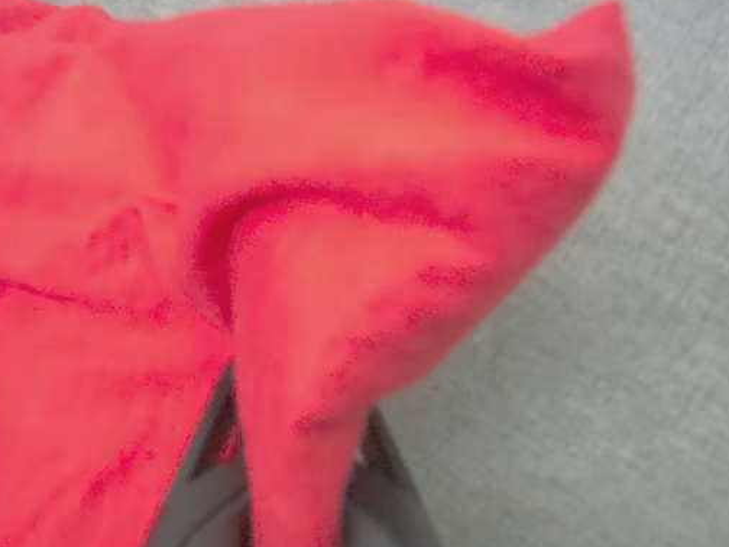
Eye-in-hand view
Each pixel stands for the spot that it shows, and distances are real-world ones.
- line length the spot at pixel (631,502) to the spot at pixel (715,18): 13.0 centimetres
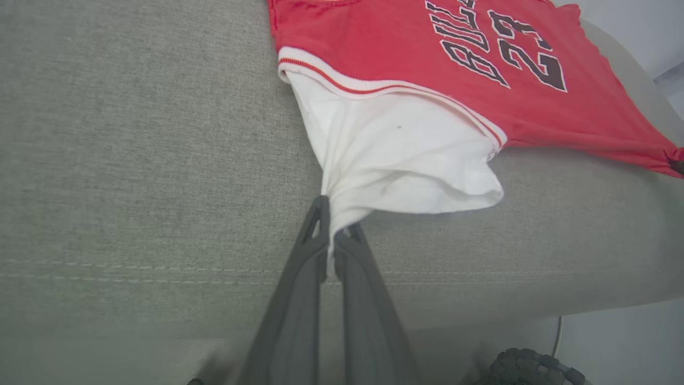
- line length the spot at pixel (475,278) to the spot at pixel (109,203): 22.1 centimetres
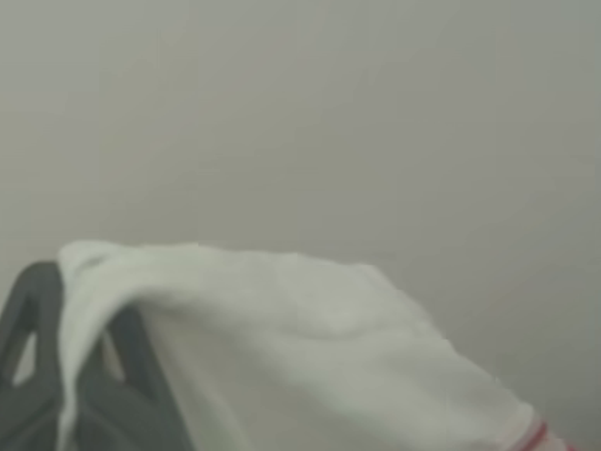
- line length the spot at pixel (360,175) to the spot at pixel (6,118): 20.5 centimetres
